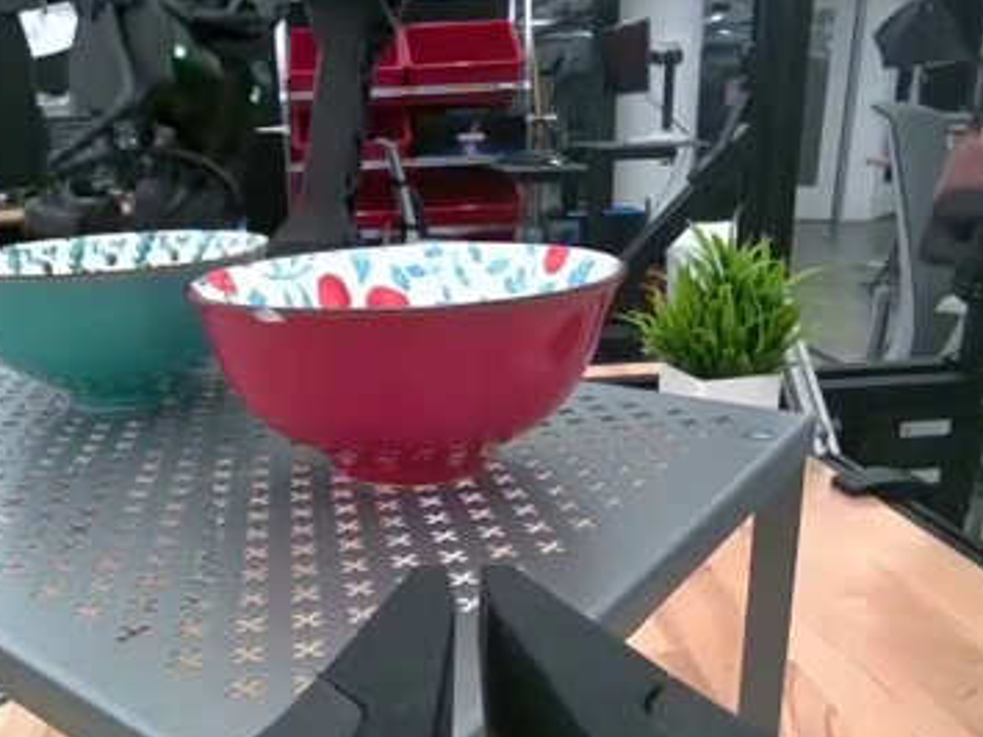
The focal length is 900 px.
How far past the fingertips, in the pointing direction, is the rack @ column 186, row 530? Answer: 10.8 centimeters
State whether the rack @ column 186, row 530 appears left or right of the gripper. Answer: left
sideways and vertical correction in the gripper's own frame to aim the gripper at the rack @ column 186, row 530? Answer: left by 6.1 centimeters, down by 3.8 centimeters
